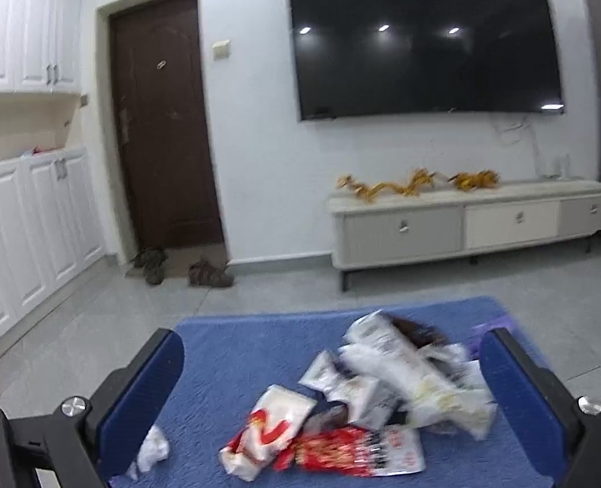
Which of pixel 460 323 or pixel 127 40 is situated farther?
pixel 127 40

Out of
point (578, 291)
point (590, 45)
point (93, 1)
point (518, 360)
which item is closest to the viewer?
point (518, 360)

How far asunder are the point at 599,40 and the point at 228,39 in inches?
92.11

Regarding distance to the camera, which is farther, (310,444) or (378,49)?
(378,49)

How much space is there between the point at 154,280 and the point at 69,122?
57.79 inches

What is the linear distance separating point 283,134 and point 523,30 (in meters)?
1.53

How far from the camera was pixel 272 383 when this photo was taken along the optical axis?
465mm

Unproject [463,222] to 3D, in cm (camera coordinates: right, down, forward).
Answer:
(79.6, -10.1, 159.5)

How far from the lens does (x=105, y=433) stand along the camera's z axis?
69 mm

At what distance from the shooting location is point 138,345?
1481 mm

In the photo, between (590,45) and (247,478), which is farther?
(590,45)

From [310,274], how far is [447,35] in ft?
4.98

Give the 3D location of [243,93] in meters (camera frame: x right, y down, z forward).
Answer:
(-0.315, -0.794, 1.747)

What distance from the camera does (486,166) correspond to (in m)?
1.77

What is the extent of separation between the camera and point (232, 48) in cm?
167.0

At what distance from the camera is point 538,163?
173.7 cm

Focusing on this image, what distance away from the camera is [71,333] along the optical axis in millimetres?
1584

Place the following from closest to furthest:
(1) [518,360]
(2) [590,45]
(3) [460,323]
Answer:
(1) [518,360]
(3) [460,323]
(2) [590,45]

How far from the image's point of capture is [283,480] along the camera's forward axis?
12.06 inches

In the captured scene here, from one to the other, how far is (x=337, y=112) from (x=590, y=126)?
170.6 centimetres

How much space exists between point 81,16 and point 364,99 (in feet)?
7.78

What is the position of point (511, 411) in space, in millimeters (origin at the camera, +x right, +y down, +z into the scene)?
(63, 53, 85)

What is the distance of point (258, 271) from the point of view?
204.9cm
